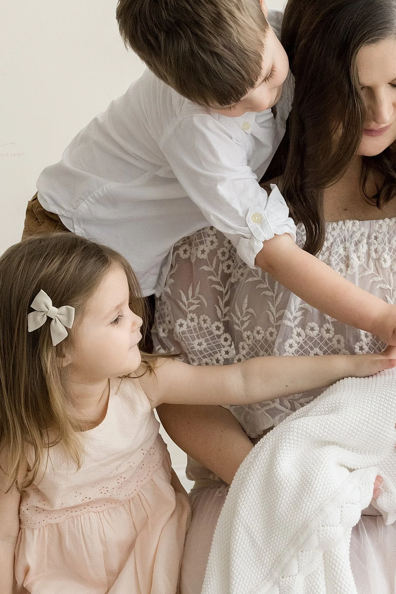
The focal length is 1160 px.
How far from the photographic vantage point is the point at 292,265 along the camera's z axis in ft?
5.00

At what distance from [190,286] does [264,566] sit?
1.67 ft

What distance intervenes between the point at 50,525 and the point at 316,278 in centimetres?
49

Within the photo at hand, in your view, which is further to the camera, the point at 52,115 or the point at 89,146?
the point at 52,115

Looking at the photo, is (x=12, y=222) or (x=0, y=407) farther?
(x=12, y=222)

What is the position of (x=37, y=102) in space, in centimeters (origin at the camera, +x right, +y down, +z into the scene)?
(-43, -53, 317)

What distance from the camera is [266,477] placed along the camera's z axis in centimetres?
144

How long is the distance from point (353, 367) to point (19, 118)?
186 cm

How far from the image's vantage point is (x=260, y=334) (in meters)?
1.73

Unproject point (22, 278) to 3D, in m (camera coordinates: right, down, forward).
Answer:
(-0.23, -0.02, 1.52)

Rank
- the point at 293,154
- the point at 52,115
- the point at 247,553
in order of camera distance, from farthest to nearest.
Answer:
the point at 52,115 > the point at 293,154 > the point at 247,553

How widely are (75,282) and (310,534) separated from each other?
1.43 feet

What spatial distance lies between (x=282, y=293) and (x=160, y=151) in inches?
10.8

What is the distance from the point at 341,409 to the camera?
1.48 metres

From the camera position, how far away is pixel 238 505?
1443 mm

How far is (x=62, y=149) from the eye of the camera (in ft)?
10.7

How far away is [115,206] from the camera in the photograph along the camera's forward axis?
1.76 m

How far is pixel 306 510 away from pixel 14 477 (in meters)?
0.40

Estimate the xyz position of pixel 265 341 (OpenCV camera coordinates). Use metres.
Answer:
(0.10, 0.07, 1.72)

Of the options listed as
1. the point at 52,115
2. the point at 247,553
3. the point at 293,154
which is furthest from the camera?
the point at 52,115

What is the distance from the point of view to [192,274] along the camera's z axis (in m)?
1.76

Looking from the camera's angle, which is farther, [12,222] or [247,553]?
[12,222]

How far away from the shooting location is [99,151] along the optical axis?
177 centimetres
